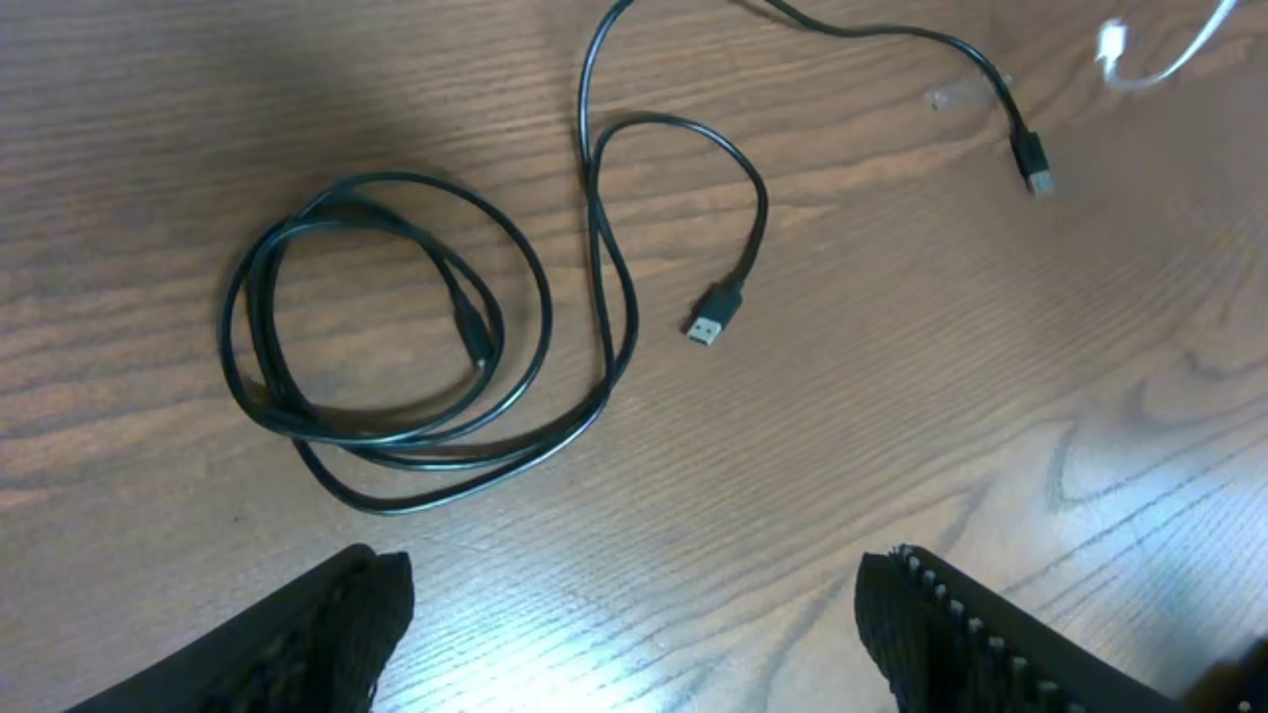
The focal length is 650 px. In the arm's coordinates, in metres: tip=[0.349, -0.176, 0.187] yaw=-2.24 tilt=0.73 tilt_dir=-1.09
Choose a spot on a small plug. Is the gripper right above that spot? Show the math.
Small plug: pixel (720, 304)
Where the gripper would land: (476, 519)
Offset right in the image ≈ 0.110 m
Offset up in the image ≈ 0.104 m
Image right, in the arm's axes = (cos(yaw), sin(yaw)) = (cos(-2.24), sin(-2.24)) = (-0.620, -0.784)
Image up, in the arm's axes = (-sin(yaw), cos(yaw)) = (0.784, -0.620)
Move = offset right · image right + offset up · image up = 0.110 · (-0.620, -0.784) + 0.104 · (0.784, -0.620) = (0.013, -0.151) m
New position = tip + move = (0.349, -0.176) + (0.013, -0.151) = (0.362, -0.327) m
Length of the move = √(0.013² + (-0.151)²) = 0.152 m
Lined up (within 0.02 m)? 0.152 ≥ 0.02, so no
